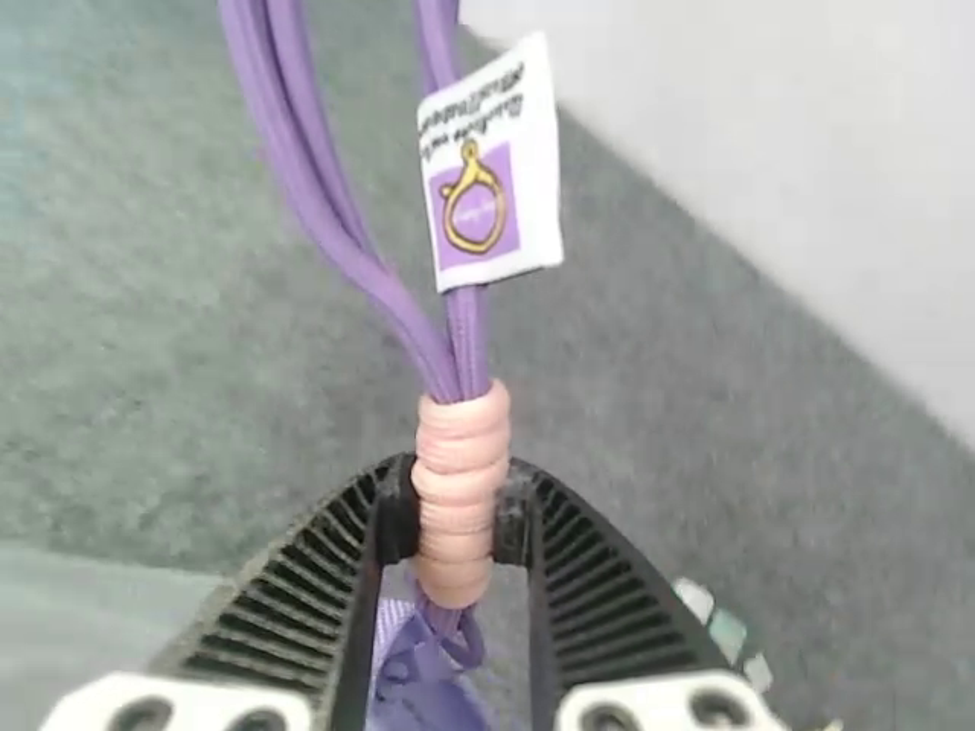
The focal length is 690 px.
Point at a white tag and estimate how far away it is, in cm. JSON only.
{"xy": [489, 128], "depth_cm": 9.6}
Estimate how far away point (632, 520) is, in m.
0.368
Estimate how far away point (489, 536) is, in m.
0.126
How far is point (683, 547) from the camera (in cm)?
36.6
